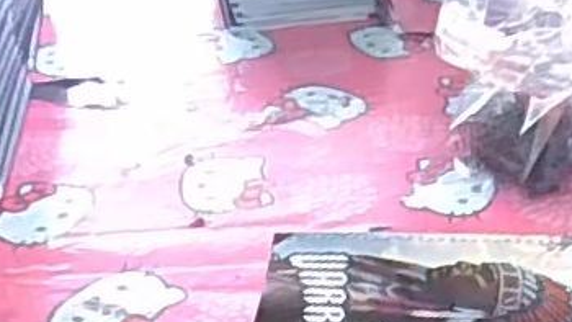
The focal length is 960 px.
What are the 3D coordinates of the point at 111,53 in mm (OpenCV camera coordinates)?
(-175, -109, 990)

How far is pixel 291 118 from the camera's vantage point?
33.98 inches

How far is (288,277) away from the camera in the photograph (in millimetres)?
534

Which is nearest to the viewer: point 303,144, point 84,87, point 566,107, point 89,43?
point 566,107

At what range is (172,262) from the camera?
27.35 inches

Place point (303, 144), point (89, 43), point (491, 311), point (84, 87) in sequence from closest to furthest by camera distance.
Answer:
point (491, 311) < point (303, 144) < point (84, 87) < point (89, 43)

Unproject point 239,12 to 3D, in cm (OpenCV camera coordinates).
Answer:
(-4.8, -15.4, 100.7)

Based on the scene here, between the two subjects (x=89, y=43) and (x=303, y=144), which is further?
(x=89, y=43)

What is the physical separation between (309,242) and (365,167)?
0.773ft

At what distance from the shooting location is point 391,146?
2.654ft

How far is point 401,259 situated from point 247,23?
0.526 metres

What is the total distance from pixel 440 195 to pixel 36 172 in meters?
0.331

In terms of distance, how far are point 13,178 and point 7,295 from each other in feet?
0.492

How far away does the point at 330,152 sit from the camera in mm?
807

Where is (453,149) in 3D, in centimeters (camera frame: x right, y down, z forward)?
(13.7, -1.0, 77.7)

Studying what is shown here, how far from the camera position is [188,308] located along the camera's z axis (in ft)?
2.137

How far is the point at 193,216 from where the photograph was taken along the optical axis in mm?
740

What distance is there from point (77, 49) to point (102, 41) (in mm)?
36

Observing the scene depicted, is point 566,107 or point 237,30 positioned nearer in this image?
point 566,107

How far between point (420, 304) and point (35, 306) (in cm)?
28.7

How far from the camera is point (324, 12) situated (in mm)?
1022

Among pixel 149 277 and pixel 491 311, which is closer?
pixel 491 311

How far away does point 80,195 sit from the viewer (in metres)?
0.778
